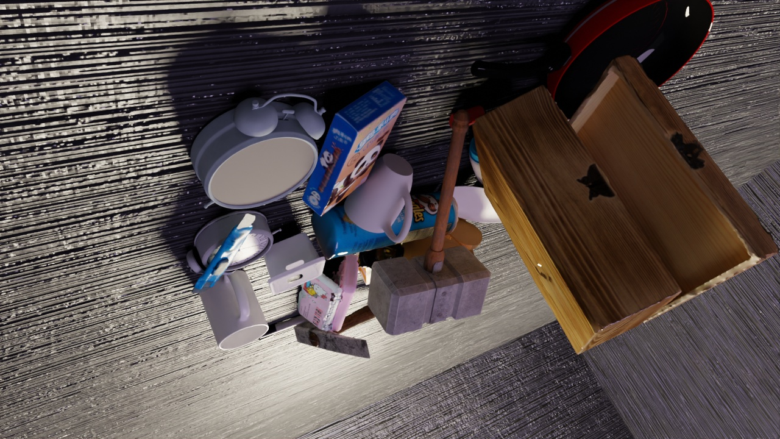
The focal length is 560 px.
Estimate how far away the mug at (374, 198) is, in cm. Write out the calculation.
Endpoints: (394, 154), (394, 242)
Actual span ≈ 11.4 cm
Apparent span = 242 - 154 = 88 px
Distance from the camera = focal length * actual span / apparent span = 560 * 11.4 / 88 = 72.5 cm
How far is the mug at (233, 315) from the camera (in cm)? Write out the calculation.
Endpoints: (220, 277), (247, 344)
Actual span ≈ 10.2 cm
Apparent span = sqrt((247 - 220)^2 + (344 - 277)^2) = 72 px
Distance from the camera = focal length * actual span / apparent span = 560 * 10.2 / 72 = 79.3 cm
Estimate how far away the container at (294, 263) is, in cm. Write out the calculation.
Endpoints: (268, 281), (325, 259)
Actual span ≈ 8.7 cm
Apparent span = sqrt((325 - 268)^2 + (281 - 259)^2) = 61 px
Distance from the camera = focal length * actual span / apparent span = 560 * 8.7 / 61 = 79.9 cm
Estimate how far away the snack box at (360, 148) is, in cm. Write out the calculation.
Endpoints: (386, 81), (319, 215)
Actual span ≈ 16.7 cm
Apparent span = sqrt((386 - 319)^2 + (215 - 81)^2) = 150 px
Distance from the camera = focal length * actual span / apparent span = 560 * 16.7 / 150 = 62.3 cm
